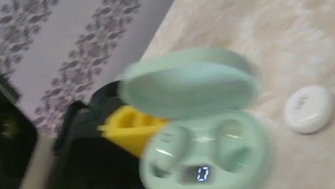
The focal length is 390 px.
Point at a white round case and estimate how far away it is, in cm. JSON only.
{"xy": [310, 108], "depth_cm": 36.6}
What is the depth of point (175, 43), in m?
0.668
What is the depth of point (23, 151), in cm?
17.4
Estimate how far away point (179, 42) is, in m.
0.659
